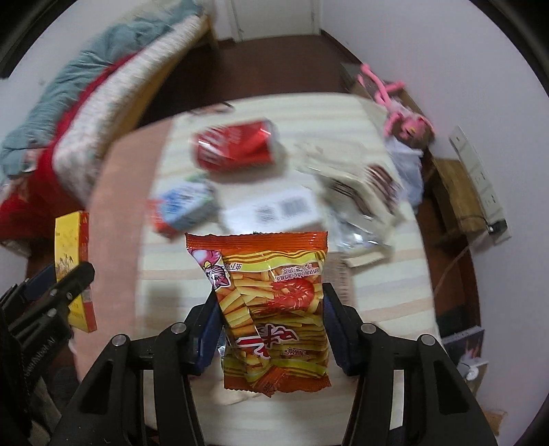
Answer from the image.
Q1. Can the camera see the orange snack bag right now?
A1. Yep

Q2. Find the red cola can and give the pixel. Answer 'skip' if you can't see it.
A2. (237, 146)

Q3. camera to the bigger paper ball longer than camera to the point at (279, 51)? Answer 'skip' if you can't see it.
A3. skip

